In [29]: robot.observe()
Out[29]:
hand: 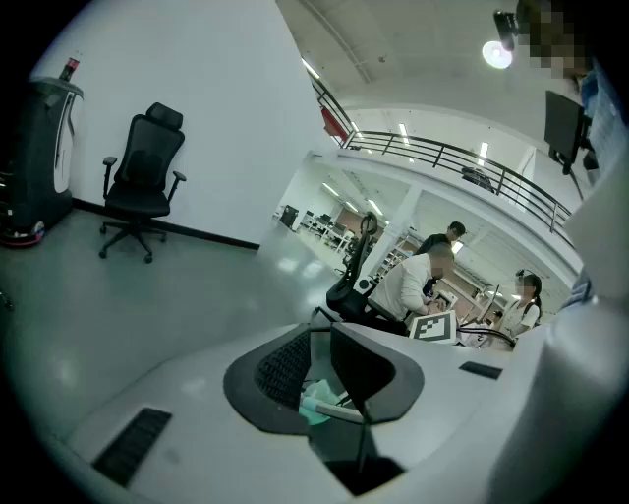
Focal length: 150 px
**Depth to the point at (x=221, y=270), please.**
roughly 135 centimetres

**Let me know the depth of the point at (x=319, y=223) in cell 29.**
roughly 577 centimetres

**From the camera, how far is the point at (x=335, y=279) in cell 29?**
roughly 325 centimetres

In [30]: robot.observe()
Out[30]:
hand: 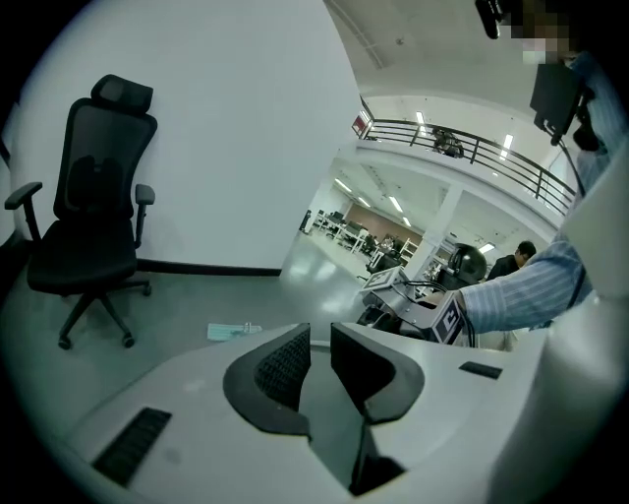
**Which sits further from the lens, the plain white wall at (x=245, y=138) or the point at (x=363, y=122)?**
the point at (x=363, y=122)

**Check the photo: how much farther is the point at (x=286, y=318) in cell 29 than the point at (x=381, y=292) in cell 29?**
roughly 26 centimetres

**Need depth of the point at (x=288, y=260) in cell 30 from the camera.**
roughly 233 centimetres

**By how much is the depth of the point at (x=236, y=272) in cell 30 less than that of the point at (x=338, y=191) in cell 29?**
430 centimetres

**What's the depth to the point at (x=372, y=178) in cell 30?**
roughly 411 centimetres

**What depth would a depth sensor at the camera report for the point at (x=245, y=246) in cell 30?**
roughly 127 centimetres

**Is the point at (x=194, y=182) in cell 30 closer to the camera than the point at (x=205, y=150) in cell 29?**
yep

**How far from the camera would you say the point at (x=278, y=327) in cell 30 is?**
roughly 108 centimetres

